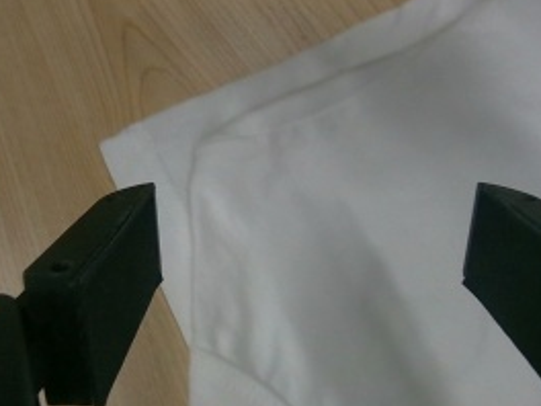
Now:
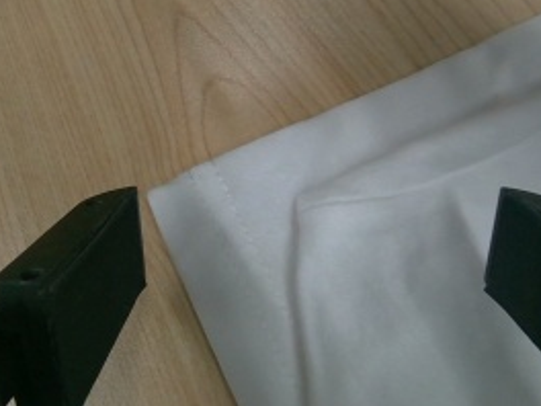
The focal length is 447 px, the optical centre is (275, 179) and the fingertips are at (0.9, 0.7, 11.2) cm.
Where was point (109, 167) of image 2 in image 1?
[76, 130]
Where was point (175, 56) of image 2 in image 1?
[122, 54]
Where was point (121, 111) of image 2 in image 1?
[85, 93]
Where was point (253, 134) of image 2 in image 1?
[172, 102]
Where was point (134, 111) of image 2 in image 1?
[93, 93]
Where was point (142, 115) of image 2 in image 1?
[99, 95]
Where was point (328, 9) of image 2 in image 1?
[232, 17]
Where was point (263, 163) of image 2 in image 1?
[178, 121]
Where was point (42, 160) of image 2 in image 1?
[31, 128]
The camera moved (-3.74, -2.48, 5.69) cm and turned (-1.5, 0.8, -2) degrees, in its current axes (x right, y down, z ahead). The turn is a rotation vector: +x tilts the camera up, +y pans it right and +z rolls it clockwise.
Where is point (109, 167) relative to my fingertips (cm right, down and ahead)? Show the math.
In image 1: (76, 130)
Lens distortion: small
Corrected for the turn = (76, 130) rotated by (1.5, -0.8, 2) degrees = (70, 111)
Disparity in y = 111 - 167 = -56 px
Pixels from centre = 111 - 179 = -68 px
Depth = (focal length * move down - pixels from centre * move ahead) / disparity = (447 * (-2.48) - (-68) * 5.69) / (-56) = (-1108.56 - (-386.92)) / (-56) = -721.64 / (-56) = 12.9 cm
Right of the camera = (x - centre x) * depth / focal length = (109 - 275) * 12.9 / 447 = -4.8 cm
Down from the camera = (y - centre y) * depth / focal length = (167 - 179) * 12.9 / 447 = -0.3 cm
Offset = (right, down, depth) - fingertips = (-4.8, -0.3, 12.9) - (0.9, 0.7, 11.2) = (-5.7, -1.0, 1.7) cm
If I closed now, would that point be between the fingertips? no
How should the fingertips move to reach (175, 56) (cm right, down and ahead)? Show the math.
In image 1: (122, 54)
Lens distortion: small
Corrected for the turn = (122, 54) rotated by (1.5, -0.8, 2) degrees = (118, 35)
Disparity in x = 118 - 175 = -57 px
Pixels from centre = 118 - 275 = -157 px
Depth = (focal length * move right - pixels from centre * move ahead) / disparity = (447 * (-3.74) - (-157) * 5.69) / (-57) = (-1671.78 - (-893.33)) / (-57) = -778.45 / (-57) = 13.7 cm
Right of the camera = (x - centre x) * depth / focal length = (175 - 275) * 13.7 / 447 = -3.1 cm
Down from the camera = (y - centre y) * depth / focal length = (56 - 179) * 13.7 / 447 = -3.8 cm
Offset = (right, down, depth) - fingertips = (-3.1, -3.8, 13.7) - (0.9, 0.7, 11.2) = (-4.0, -4.5, 2.5) cm
If I closed now, would that point be between the fingertips? no
